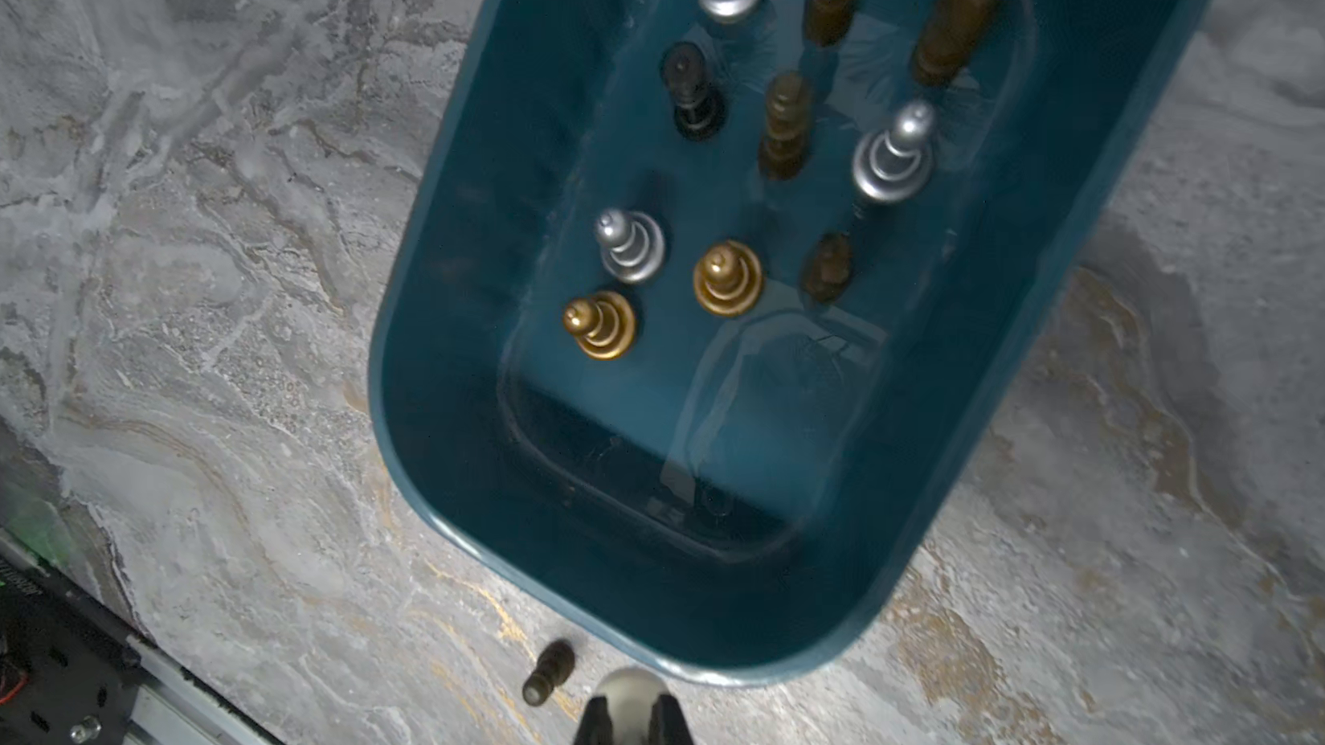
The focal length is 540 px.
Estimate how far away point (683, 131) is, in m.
0.197
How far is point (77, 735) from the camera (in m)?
0.269
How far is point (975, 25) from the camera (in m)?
0.154
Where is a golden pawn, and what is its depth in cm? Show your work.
Location: (728, 272)
Edge pixels: (703, 306), (754, 254)
Span in pixels = √((754 - 703)² + (306 - 254)²) = 73 px
Actual span ≈ 2.5 cm
Depth = focal length × actual span / span in pixels = 540 × 2.5 / 73 = 18.5 cm
